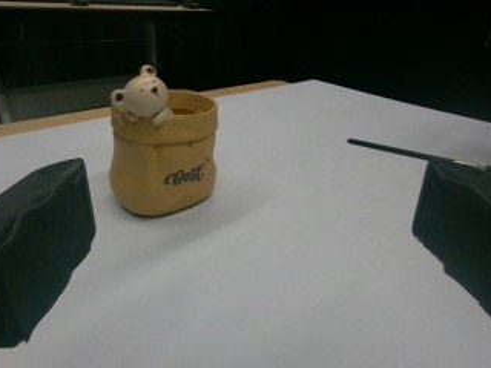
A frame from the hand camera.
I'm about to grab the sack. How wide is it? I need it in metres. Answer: 0.071
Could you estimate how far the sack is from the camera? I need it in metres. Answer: 0.225
